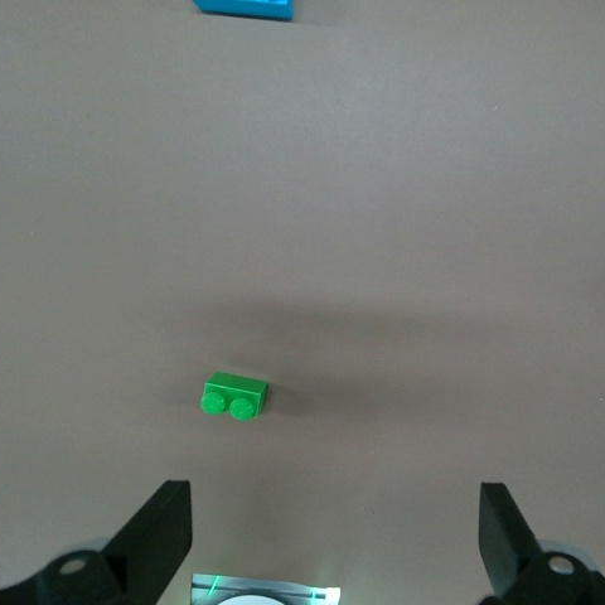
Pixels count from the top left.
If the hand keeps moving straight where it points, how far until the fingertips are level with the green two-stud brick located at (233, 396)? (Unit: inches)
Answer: 14.7
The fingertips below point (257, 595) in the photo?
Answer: no
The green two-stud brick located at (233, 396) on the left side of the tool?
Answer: yes
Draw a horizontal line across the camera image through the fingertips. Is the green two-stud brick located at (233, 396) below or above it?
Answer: above
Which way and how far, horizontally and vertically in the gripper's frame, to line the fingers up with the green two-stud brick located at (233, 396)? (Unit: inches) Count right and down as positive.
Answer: -5.5, 2.7
